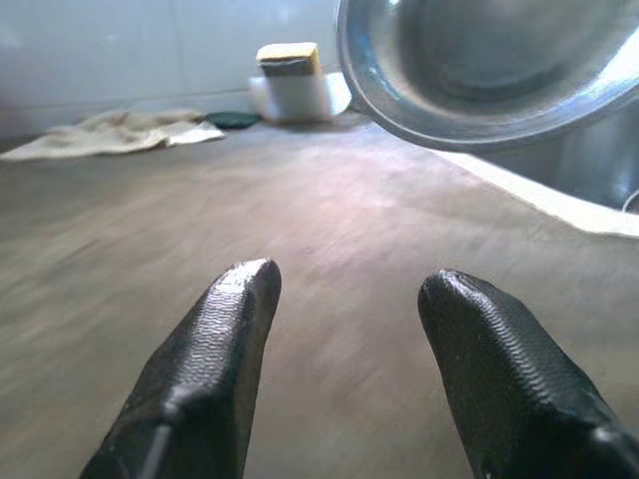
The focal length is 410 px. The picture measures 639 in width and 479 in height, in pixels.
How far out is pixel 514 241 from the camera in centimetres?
20.6

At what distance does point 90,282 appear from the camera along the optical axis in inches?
7.55

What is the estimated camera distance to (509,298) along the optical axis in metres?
0.078

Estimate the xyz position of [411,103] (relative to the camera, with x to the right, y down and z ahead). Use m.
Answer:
(0.051, -0.078, 0.230)

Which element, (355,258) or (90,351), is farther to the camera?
(355,258)

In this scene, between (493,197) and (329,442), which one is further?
(493,197)

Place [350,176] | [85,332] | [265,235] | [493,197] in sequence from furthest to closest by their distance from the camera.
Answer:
[350,176], [493,197], [265,235], [85,332]

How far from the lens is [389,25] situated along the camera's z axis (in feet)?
0.741

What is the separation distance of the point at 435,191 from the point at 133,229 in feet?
0.654

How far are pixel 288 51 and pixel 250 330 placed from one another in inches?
19.10

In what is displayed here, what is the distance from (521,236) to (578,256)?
3.0 centimetres

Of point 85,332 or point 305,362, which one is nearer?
point 305,362

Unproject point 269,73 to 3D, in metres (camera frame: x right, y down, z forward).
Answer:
(-0.066, -0.209, 0.508)

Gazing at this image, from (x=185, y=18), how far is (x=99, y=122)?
7.68 inches

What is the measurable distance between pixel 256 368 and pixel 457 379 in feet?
0.132

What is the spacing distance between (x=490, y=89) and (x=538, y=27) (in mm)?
36

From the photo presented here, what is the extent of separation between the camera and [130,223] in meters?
0.262

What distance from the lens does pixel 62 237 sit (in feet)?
0.806

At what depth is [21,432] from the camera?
0.371ft

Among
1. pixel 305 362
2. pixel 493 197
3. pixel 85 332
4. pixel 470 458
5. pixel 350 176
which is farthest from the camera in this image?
pixel 350 176

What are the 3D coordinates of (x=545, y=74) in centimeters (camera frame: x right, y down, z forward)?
(11.5, -8.5, 20.8)

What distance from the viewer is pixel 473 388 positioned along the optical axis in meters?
0.074

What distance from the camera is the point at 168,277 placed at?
0.628ft
